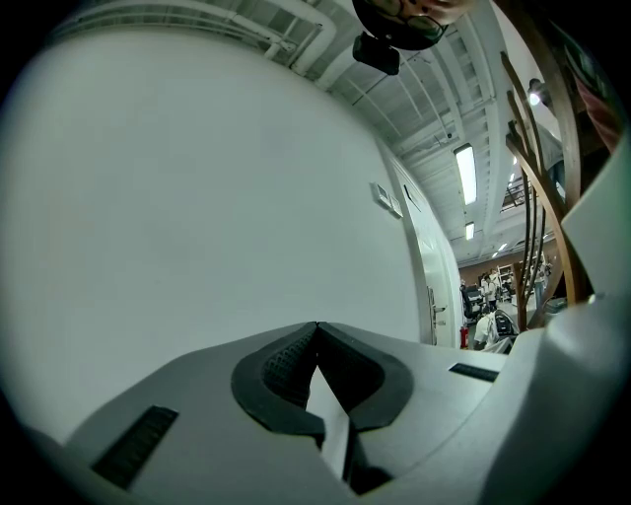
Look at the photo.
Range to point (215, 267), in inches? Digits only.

6.1

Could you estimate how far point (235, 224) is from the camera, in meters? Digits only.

0.182

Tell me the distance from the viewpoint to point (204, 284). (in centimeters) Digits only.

14.3

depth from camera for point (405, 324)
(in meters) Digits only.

0.406

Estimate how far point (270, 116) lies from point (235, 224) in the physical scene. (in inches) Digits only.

12.3

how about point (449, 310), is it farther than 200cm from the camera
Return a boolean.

False

